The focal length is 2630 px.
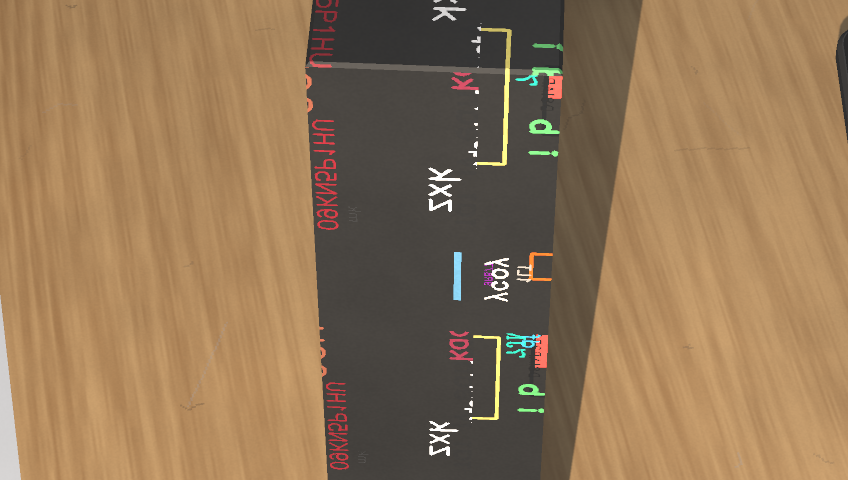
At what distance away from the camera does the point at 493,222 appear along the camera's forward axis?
55.6 cm

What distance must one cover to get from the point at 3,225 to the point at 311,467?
0.14 meters

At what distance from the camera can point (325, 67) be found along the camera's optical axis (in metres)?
0.52

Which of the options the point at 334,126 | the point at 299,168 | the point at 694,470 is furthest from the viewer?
the point at 299,168

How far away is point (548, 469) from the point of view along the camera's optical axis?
81.0 centimetres

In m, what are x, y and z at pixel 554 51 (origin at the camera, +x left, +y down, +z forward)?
(-0.026, -0.037, 0.524)

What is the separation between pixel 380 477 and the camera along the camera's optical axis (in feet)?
2.07

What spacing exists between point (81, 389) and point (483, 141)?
325mm

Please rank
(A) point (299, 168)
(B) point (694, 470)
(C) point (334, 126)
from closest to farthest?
(C) point (334, 126) → (B) point (694, 470) → (A) point (299, 168)

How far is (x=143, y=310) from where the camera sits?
0.85 metres

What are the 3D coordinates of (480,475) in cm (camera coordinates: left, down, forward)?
(-1.3, 5.6, 62.8)

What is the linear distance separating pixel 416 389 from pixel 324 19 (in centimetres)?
10.9

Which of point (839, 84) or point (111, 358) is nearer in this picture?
point (111, 358)

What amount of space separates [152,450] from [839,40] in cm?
28.4

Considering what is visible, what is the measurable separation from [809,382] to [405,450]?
0.802ft

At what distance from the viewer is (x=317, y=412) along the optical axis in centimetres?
82.4

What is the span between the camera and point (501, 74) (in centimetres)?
52.1

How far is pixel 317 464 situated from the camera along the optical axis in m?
0.81

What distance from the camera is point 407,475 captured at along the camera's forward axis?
0.63 m

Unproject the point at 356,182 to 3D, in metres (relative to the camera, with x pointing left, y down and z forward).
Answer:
(0.014, -0.012, 0.548)

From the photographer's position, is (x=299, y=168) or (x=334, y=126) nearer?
(x=334, y=126)

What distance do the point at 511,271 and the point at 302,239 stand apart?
0.31m
